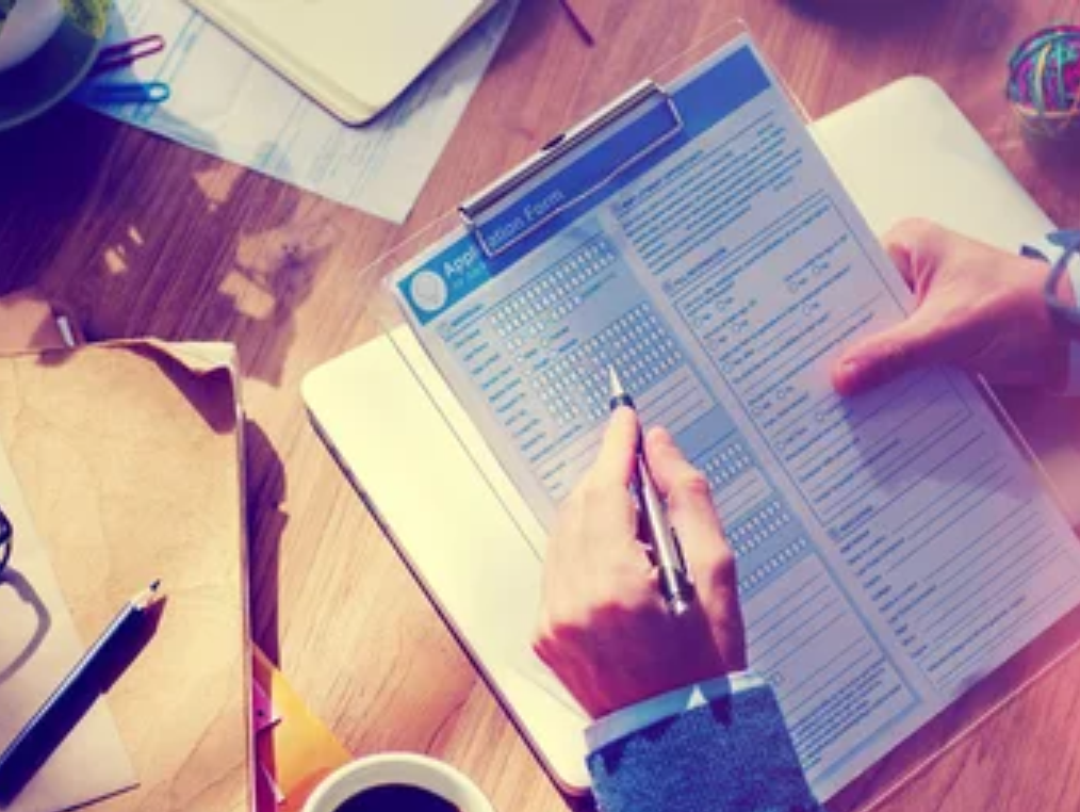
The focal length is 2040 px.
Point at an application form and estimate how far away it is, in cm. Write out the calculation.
Position in the image: (758, 404)
Edges: (547, 174), (995, 666)
Size in the image = sqrt((995 - 547)^2 + (666 - 174)^2) = 665 px
Physical size: about 30.1 cm
Depth = focal length * physical size / size in the image = 2040 * 30.1 / 665 = 92.3 cm
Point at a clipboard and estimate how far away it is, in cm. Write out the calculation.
Position in the image: (490, 481)
Edges: (413, 238), (880, 794)
Size in the image = sqrt((880 - 413)^2 + (794 - 238)^2) = 726 px
Physical size: about 32.8 cm
Depth = focal length * physical size / size in the image = 2040 * 32.8 / 726 = 92.2 cm
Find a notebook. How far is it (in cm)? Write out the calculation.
Position in the image: (471, 506)
Edges: (401, 545), (1046, 225)
Size in the image = sqrt((1046 - 401)^2 + (545 - 225)^2) = 720 px
Physical size: about 33.2 cm
Depth = focal length * physical size / size in the image = 2040 * 33.2 / 720 = 94.1 cm
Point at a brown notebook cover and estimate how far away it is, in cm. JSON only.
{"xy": [103, 535], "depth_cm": 89.5}
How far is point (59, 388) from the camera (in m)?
0.910
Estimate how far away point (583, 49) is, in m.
1.018
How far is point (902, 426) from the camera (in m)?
0.934
